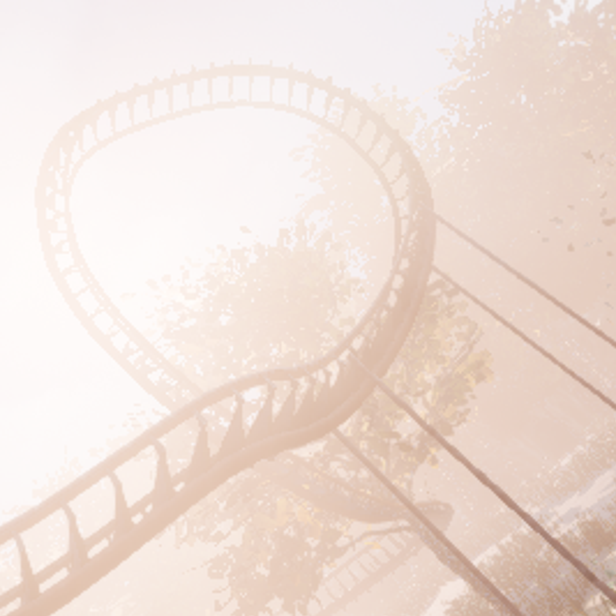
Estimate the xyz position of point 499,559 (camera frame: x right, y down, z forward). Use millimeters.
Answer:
(10459, 13565, 47513)

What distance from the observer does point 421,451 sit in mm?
34818

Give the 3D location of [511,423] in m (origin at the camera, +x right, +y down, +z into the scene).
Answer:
(18.59, 9.90, 76.27)

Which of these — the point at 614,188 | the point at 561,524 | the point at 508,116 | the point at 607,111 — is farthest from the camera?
the point at 508,116

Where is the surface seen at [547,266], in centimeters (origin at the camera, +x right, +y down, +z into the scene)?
(2114, -440, 7002)

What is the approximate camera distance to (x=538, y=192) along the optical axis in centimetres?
6732

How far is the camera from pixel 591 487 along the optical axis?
169ft

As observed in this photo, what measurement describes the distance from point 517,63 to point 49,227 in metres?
63.8

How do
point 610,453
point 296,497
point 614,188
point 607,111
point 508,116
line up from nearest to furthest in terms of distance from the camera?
point 296,497
point 610,453
point 614,188
point 607,111
point 508,116

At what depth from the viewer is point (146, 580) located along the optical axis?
82387 mm

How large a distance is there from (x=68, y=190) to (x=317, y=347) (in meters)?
13.6

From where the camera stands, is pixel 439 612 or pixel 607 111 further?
pixel 607 111

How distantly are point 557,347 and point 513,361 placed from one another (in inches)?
208

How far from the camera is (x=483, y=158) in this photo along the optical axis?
7250 cm

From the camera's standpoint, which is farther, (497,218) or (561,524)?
(497,218)

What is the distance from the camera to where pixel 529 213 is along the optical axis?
6941 centimetres

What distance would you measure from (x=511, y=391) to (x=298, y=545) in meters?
48.9

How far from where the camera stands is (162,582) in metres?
82.1

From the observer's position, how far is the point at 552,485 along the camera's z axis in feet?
181

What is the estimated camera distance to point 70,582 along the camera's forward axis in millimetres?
12661

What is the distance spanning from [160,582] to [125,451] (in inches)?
2930

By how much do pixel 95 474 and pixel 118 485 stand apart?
0.43 meters

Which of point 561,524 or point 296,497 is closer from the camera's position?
point 296,497
